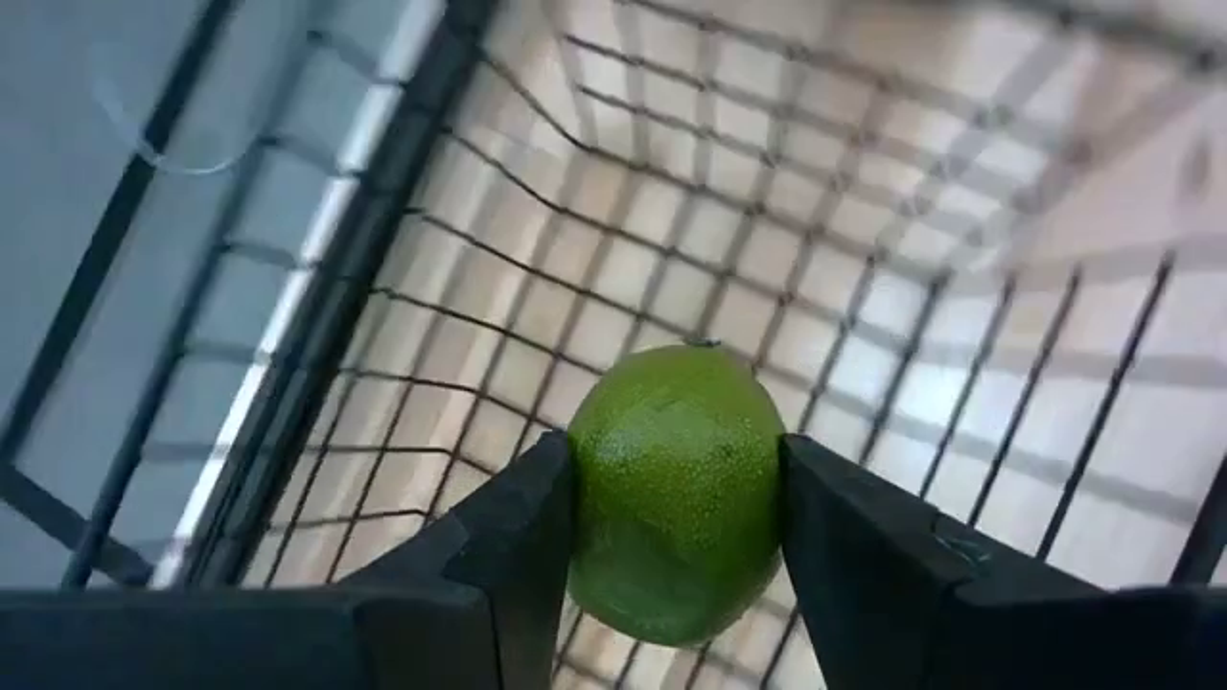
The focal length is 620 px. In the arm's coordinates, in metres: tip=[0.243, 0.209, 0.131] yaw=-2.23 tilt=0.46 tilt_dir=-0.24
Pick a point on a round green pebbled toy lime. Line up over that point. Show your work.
Round green pebbled toy lime: at (671, 489)
Where the gripper would land: (676, 459)
Gap right in the image ≈ 0.001 m
Gap up in the image ≈ -0.003 m
Image right, in the arm's axes = (cos(yaw), sin(yaw)) = (cos(-2.23), sin(-2.23)) = (-0.612, -0.790)
Image up, in the arm's axes = (-sin(yaw), cos(yaw)) = (0.790, -0.612)
Move = gap right * image right + gap up * image up = 0.001 * (-0.612, -0.790) + (-0.003) * (0.790, -0.612) = (-0.003, 0.001) m
Target = tip + move = (0.243, 0.209) + (-0.003, 0.001) = (0.240, 0.210) m
Length of the move = sqrt((-0.003)^2 + 0.001^2) = 0.003 m
Already lined up (within 0.02 m)? 0.003 < 0.02, so yes
